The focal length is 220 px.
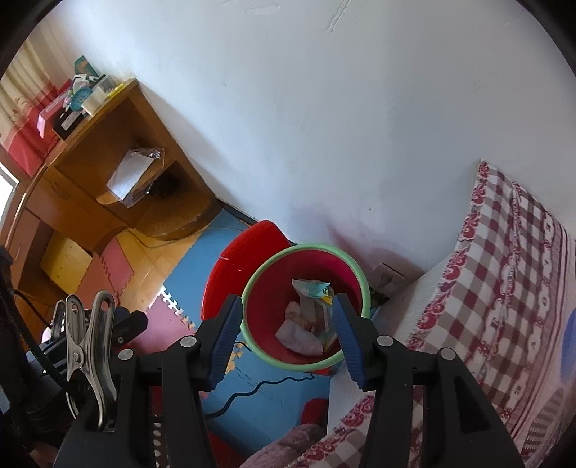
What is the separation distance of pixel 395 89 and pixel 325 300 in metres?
0.42

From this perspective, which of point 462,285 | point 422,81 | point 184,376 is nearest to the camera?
point 184,376

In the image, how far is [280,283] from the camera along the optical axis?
519mm

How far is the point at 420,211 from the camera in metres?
0.29

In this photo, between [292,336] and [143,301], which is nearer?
[292,336]

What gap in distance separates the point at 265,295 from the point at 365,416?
16.01 inches

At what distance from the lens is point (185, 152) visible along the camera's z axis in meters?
0.74

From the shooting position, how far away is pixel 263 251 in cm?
52.0

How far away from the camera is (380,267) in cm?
53.2

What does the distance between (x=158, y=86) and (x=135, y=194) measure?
45.5 centimetres

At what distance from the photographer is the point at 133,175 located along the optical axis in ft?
2.45

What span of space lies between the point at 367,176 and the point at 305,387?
2.607ft

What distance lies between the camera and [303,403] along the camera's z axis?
707mm

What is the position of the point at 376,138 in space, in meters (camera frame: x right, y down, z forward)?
(0.108, -0.127, 0.238)

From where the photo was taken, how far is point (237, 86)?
289mm

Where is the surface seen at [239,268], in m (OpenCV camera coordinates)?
(-0.112, 0.061, 0.499)
